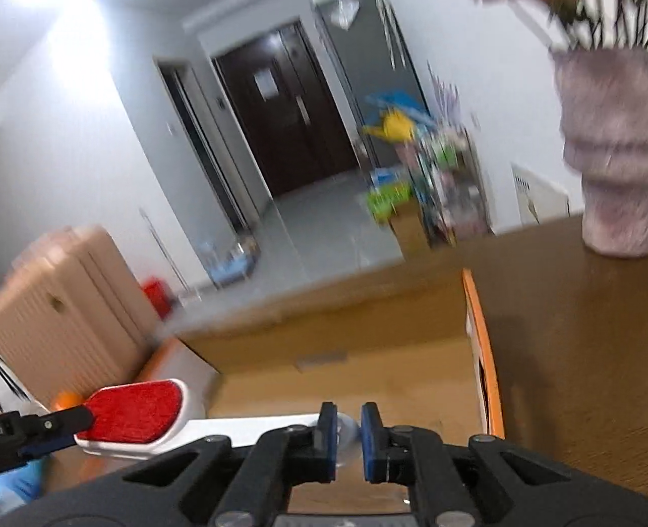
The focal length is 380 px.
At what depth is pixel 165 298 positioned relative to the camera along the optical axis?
288.3cm

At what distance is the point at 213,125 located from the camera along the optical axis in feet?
12.642

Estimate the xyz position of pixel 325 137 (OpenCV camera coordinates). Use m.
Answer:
(0.003, -1.572, 4.479)

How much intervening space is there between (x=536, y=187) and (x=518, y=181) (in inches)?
6.29

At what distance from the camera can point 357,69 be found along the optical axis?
257.6 cm

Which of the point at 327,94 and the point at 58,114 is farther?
the point at 327,94

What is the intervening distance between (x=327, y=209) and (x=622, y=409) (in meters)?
3.476

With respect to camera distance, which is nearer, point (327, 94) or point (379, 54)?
point (379, 54)

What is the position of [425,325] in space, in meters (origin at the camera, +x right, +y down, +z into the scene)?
(0.093, 0.056, 0.334)

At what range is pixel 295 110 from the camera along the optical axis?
4358 mm

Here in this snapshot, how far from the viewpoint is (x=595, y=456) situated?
176 mm

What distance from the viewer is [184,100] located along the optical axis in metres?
3.437

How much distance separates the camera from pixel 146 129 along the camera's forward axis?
8.399 feet

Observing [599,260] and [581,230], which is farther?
[581,230]

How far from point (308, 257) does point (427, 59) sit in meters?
1.606

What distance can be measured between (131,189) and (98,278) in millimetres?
2445

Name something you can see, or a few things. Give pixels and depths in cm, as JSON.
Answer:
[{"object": "box", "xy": [482, 362], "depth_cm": 21.5}, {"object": "brown wooden table", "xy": [598, 341], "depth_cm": 25.8}]

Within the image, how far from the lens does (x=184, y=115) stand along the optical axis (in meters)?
3.321
